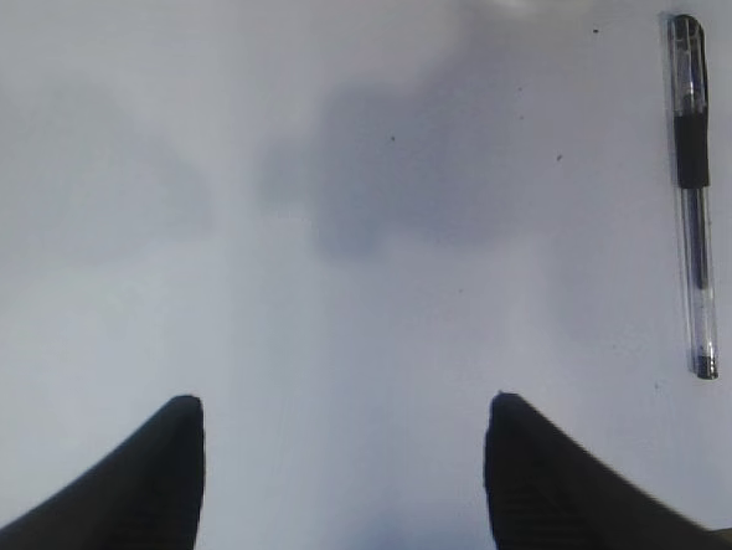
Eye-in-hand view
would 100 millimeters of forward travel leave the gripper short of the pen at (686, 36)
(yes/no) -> Yes.
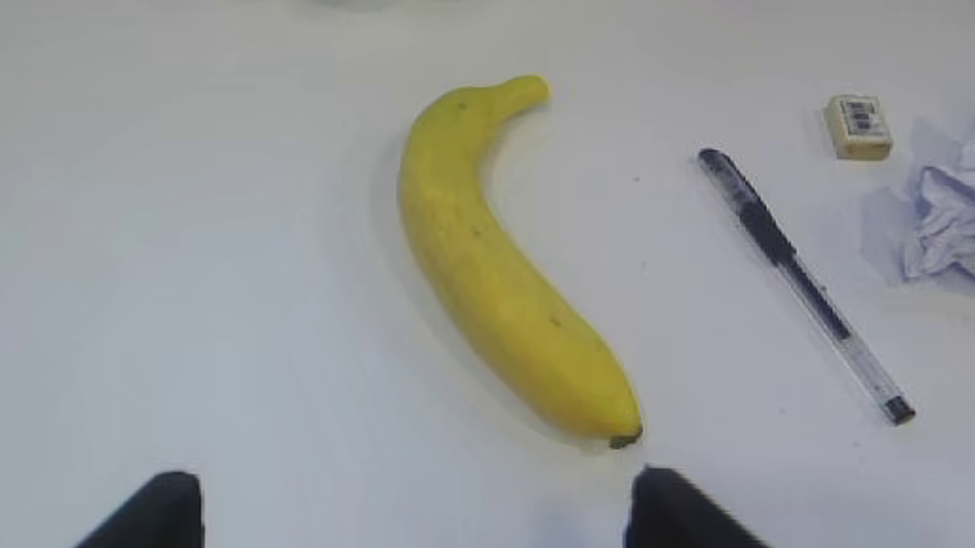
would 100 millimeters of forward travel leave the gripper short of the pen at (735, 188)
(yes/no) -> Yes.
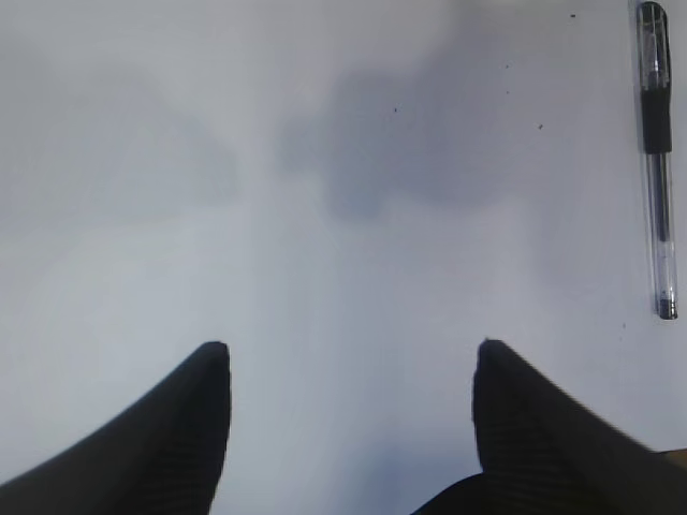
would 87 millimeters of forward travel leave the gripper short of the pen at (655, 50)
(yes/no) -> Yes.
